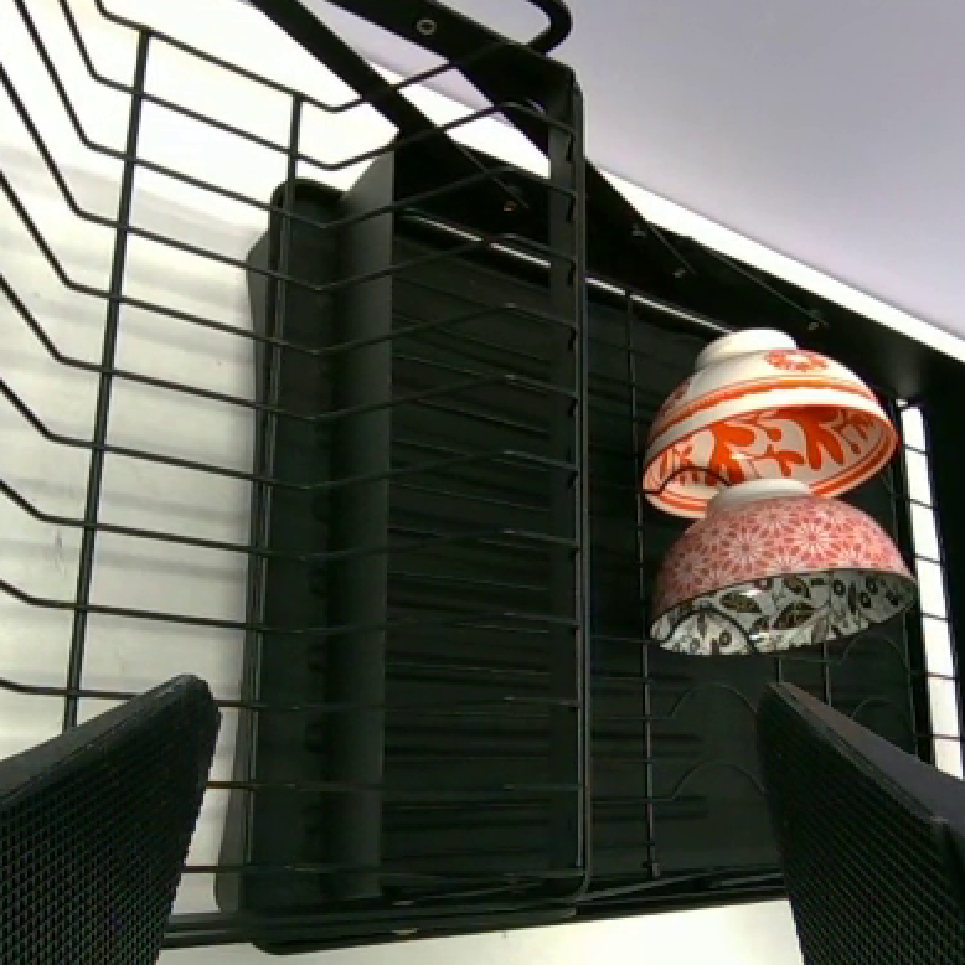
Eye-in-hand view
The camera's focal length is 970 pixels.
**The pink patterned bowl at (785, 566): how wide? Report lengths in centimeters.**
Roughly 9.8 cm.

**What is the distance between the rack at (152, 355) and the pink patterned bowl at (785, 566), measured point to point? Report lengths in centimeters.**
Roughly 26.6 cm.

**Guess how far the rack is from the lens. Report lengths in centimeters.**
Roughly 39.1 cm.

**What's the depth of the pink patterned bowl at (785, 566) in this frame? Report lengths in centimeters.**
Roughly 37.9 cm.

